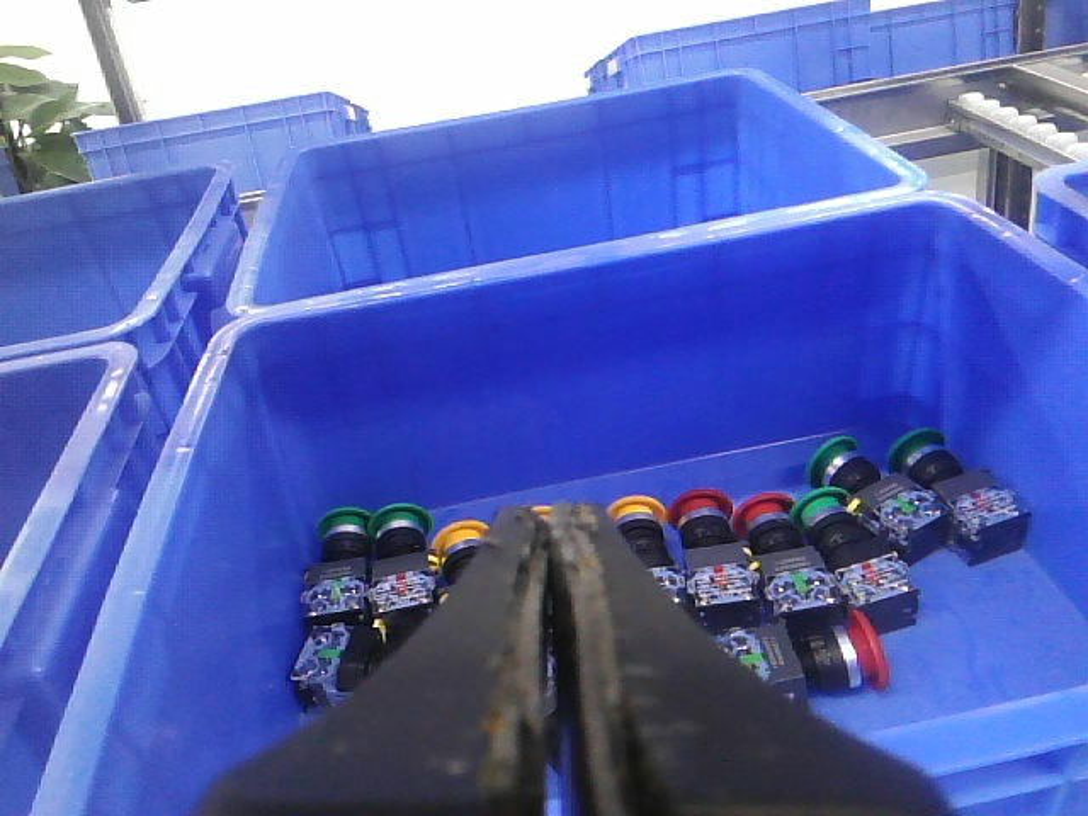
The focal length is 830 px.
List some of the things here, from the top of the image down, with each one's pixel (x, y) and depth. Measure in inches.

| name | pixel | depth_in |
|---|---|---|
| blue plastic bin | [821, 45] | 59.1 |
| blue plastic bin | [254, 138] | 55.5 |
| blue plastic bin | [575, 175] | 30.4 |
| blue plastic bin | [147, 262] | 29.1 |
| blue plastic bin | [721, 356] | 20.4 |
| blue plastic bin | [79, 451] | 15.1 |

